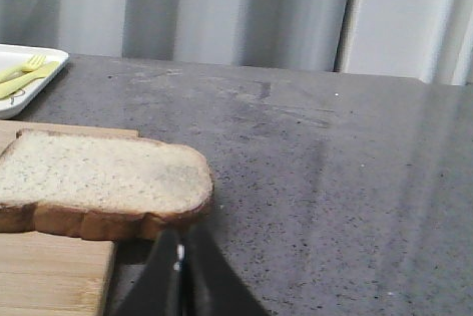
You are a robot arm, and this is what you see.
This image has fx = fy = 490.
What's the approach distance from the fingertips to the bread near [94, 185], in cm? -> 16.4 centimeters
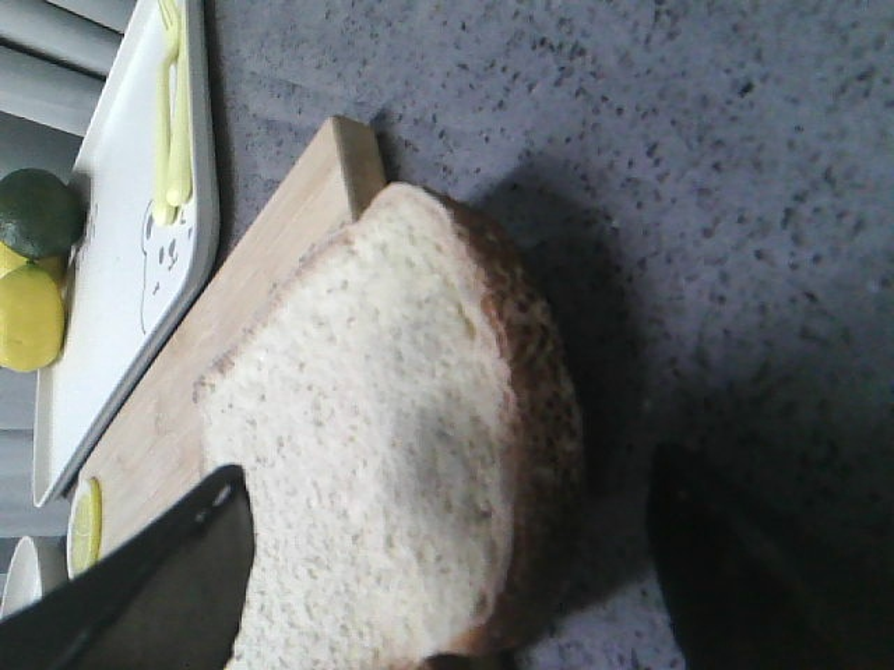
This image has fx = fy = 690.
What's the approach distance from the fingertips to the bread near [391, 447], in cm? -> 2.7 centimeters
